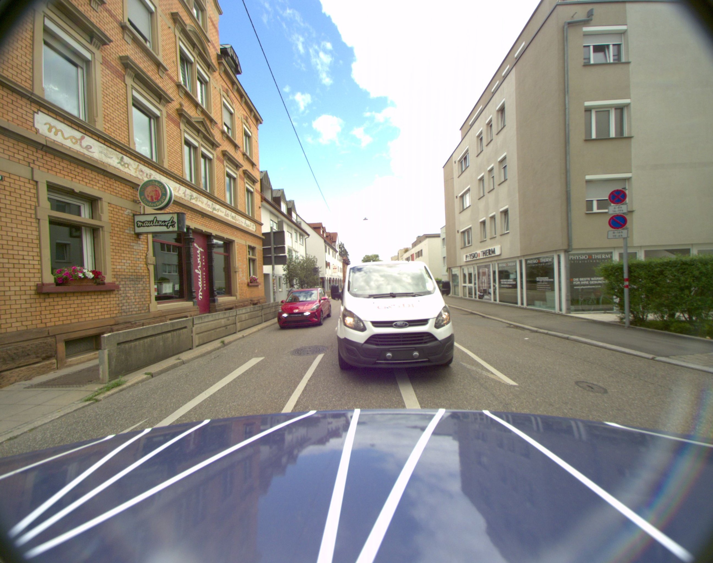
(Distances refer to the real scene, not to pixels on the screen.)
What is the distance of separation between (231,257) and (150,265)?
468 cm

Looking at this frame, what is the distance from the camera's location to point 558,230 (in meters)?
9.69

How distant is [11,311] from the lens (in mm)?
4303

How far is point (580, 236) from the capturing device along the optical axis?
370 inches

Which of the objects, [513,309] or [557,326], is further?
[513,309]

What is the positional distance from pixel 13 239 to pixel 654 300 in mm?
13560

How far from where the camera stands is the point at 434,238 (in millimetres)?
45912

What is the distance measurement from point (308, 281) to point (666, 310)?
24.5 m

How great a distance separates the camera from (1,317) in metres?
4.19

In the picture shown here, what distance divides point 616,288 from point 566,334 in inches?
72.0

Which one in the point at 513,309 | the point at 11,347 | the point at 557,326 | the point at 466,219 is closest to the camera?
the point at 11,347

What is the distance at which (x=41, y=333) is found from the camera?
4676 mm

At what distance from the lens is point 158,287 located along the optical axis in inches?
349

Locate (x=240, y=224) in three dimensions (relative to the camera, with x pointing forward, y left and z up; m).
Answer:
(12.51, 5.85, 3.01)

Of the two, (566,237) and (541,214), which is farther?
(541,214)

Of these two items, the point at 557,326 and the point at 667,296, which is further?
the point at 557,326

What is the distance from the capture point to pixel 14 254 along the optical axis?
4360 mm

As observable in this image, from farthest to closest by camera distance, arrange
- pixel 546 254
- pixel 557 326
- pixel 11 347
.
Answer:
pixel 546 254 → pixel 557 326 → pixel 11 347

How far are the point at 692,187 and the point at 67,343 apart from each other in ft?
63.4

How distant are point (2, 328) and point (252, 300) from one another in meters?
9.16

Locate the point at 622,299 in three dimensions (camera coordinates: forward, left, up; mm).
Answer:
(7049, -7452, -419)

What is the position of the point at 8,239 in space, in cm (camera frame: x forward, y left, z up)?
(430, 600, 78)

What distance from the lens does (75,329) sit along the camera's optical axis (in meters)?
5.25
